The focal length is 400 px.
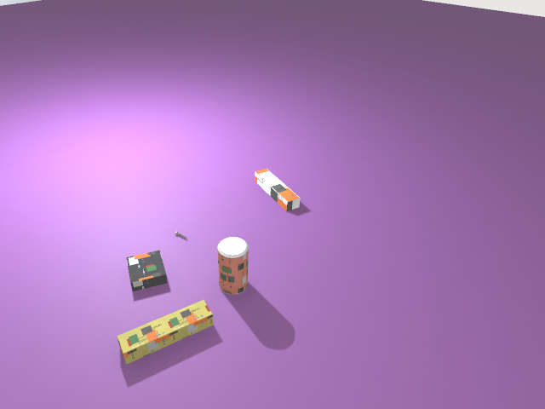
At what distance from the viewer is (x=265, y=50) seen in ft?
8.261

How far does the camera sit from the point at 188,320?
799 mm

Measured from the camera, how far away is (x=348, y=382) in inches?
29.47

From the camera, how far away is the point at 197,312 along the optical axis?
81.7 cm

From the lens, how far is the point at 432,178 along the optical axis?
4.459ft

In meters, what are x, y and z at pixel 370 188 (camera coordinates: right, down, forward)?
(0.315, -0.051, 1.289)

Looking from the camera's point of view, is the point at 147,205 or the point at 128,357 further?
the point at 147,205

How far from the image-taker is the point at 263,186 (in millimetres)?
1245

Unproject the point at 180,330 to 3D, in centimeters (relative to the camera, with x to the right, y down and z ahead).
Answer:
(-18.2, 24.7, 78.6)

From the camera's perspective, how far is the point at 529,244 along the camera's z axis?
109.9 cm

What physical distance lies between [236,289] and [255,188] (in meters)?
0.437

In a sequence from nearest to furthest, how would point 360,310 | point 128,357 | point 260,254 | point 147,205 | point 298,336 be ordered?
point 128,357
point 298,336
point 360,310
point 260,254
point 147,205

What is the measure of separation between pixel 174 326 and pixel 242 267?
0.592 ft

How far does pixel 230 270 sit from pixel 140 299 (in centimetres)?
21.5

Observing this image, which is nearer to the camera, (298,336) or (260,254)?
(298,336)

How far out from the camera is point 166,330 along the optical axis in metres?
0.779

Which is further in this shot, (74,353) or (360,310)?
(360,310)

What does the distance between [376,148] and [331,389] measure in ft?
3.278

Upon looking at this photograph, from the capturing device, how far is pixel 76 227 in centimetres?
106.4

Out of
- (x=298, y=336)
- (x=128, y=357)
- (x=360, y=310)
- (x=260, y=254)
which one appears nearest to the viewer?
(x=128, y=357)

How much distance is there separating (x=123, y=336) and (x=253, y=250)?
37.8 cm

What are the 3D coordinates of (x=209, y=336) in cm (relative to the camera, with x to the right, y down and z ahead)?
(-12.9, 26.8, 81.4)

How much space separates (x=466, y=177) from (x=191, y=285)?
1.006 metres
